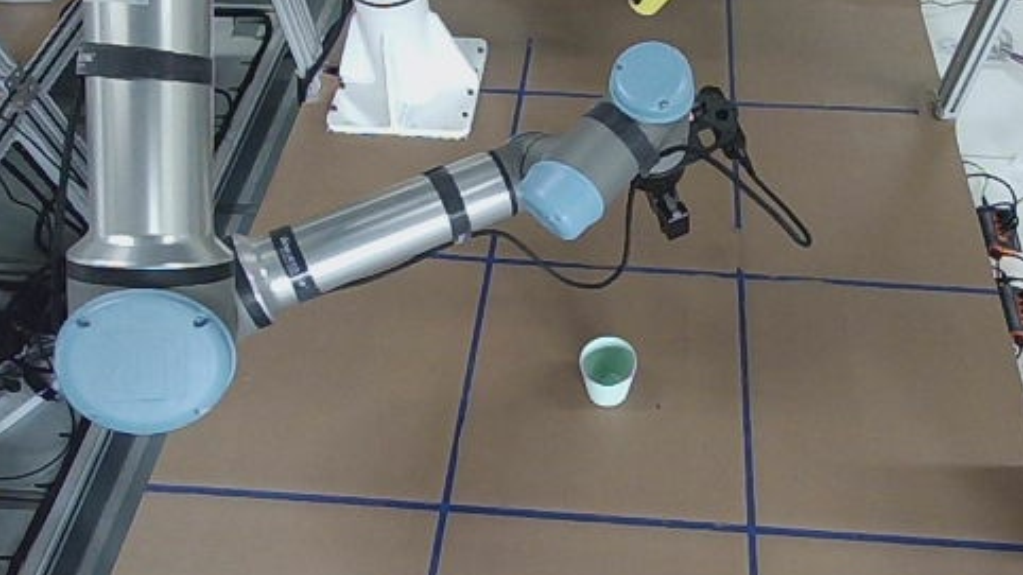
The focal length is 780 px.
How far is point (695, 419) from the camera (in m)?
1.09
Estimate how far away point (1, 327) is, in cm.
198.5
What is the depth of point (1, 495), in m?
1.78
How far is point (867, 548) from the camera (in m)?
0.99
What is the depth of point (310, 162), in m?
1.37
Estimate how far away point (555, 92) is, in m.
1.48
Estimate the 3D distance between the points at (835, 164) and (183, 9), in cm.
108.8
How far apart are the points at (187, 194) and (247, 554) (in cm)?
58.1
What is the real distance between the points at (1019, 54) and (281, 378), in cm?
162.7
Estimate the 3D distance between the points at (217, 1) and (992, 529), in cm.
104.0
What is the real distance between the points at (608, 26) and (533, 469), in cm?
95.9
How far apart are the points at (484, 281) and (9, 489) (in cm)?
136.7
